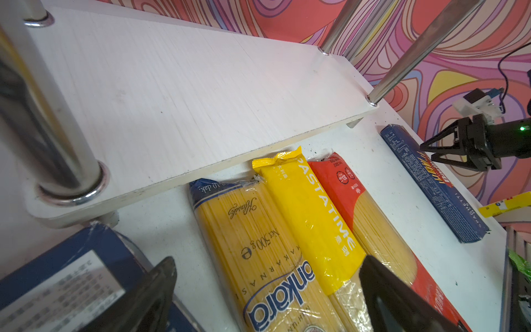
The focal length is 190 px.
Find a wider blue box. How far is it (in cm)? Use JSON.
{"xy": [458, 213], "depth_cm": 38.2}
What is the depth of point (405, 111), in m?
0.693
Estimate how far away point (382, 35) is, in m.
0.713
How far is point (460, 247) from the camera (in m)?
0.377
